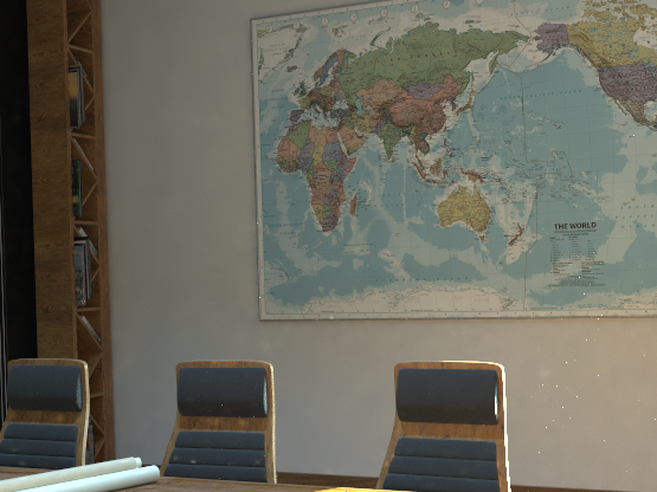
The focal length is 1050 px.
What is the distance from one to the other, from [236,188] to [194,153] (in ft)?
1.39

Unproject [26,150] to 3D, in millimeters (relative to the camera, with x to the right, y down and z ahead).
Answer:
(-2181, -687, 7674)

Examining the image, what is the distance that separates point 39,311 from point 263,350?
5.34ft

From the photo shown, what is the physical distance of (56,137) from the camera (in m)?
7.37

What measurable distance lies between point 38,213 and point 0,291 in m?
0.60

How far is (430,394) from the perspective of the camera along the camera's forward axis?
11.6 feet

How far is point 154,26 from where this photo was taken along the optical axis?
7569 mm

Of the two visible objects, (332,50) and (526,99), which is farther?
(332,50)

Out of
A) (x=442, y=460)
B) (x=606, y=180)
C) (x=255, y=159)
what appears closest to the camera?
(x=442, y=460)

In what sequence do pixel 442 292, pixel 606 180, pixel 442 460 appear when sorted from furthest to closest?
1. pixel 442 292
2. pixel 606 180
3. pixel 442 460

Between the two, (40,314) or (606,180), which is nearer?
(606,180)

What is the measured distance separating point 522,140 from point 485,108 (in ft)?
1.02

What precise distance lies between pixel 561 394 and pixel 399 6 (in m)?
2.65

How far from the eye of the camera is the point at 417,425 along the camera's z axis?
3586mm

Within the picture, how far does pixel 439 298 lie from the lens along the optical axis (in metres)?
6.60

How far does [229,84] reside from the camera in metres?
7.30

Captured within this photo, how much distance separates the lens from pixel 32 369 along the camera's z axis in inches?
168

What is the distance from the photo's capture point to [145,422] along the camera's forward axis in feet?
24.8

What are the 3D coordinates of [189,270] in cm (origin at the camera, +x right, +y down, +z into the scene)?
(-97, 17, 742)

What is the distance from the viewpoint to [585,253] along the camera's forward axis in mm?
6201

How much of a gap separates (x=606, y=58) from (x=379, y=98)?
4.78ft

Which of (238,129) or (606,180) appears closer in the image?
(606,180)

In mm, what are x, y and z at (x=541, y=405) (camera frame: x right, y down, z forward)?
(1296, 969, 6319)
